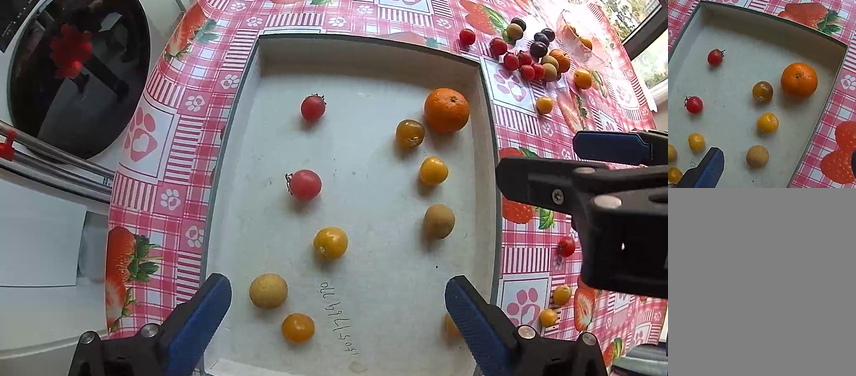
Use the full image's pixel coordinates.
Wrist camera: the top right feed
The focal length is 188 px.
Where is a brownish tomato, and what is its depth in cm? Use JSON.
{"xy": [762, 90], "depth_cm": 20.2}
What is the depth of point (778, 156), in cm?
20.9
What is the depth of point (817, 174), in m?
0.20
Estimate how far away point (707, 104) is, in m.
0.23
